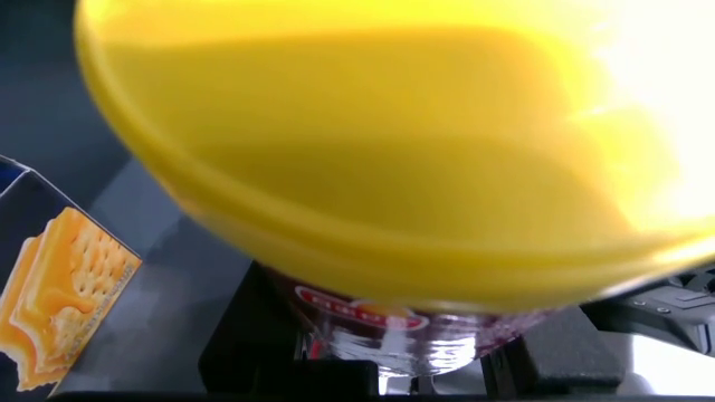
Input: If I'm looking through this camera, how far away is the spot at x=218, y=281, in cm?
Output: Roughly 20.9 centimetres
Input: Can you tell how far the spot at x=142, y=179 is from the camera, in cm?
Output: Roughly 23.5 centimetres
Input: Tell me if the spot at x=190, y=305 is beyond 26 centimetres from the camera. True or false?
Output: False
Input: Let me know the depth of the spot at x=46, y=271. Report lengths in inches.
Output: Roughly 5.7 inches
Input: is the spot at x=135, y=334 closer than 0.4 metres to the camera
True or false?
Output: True
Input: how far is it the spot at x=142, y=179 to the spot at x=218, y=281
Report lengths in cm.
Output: Roughly 8.9 centimetres
